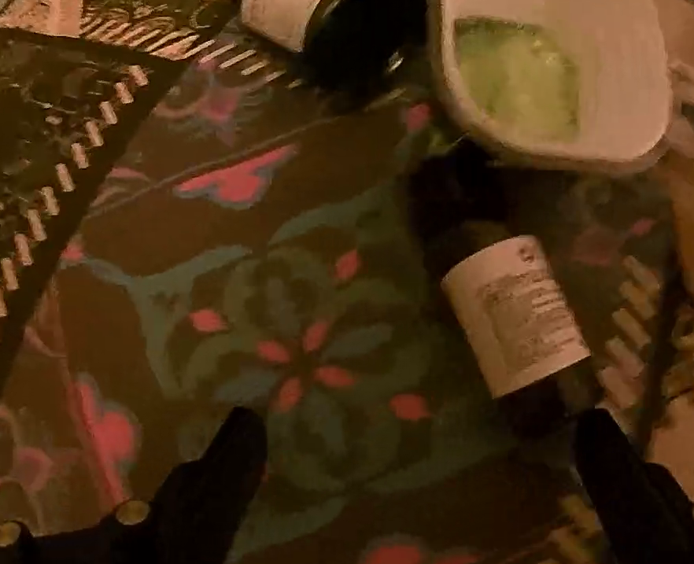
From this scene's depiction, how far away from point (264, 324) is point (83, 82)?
13.2 cm

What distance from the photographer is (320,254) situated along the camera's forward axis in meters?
0.138

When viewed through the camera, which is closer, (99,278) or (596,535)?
(596,535)

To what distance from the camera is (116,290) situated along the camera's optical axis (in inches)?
5.32

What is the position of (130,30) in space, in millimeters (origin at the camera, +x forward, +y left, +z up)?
(176, 99, 109)

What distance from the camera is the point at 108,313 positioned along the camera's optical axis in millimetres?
133

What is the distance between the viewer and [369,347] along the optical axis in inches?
5.07

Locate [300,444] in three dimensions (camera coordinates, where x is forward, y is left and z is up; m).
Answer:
(0.121, 0.013, -0.042)

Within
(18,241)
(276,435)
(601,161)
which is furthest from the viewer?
(18,241)

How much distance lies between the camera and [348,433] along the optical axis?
4.78 inches

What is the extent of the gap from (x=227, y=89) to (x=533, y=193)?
111 millimetres

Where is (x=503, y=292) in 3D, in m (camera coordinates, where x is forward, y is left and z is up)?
(0.108, -0.036, -0.002)

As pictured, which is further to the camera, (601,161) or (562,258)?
(562,258)

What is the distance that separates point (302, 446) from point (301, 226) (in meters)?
0.062

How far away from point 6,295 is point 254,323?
0.303 ft

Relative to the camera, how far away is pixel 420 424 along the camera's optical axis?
0.400 feet

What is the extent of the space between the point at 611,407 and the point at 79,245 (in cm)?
17.1

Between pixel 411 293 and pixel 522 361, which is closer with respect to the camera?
pixel 522 361

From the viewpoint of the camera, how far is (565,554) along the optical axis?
10.8 cm

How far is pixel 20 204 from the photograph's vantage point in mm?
147

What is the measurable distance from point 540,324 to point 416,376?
0.037 m

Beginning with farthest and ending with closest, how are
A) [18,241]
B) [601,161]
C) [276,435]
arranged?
[18,241], [276,435], [601,161]

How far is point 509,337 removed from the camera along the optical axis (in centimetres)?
10.6
